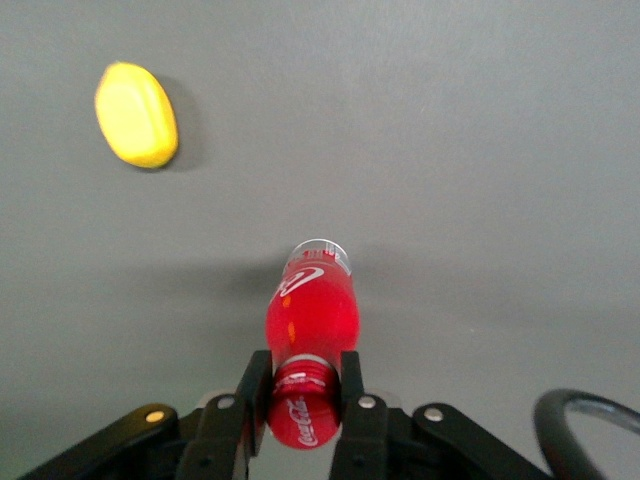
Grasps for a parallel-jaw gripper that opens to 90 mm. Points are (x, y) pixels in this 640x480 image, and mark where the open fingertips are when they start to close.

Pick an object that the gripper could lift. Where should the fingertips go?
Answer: [[133, 60], [166, 170]]

